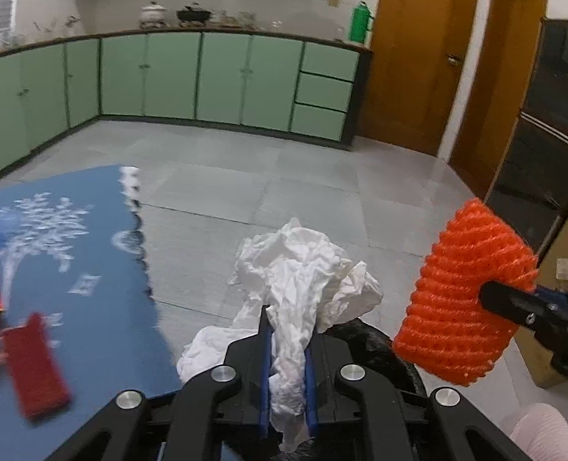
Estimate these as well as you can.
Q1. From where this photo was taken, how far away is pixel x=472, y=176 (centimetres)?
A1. Approx. 223.2 cm

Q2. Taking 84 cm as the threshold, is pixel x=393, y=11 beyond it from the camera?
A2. Yes

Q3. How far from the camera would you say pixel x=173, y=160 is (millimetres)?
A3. Approx. 1640 mm

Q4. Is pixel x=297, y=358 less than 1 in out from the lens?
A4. No

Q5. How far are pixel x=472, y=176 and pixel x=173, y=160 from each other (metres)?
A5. Approx. 2.307 m

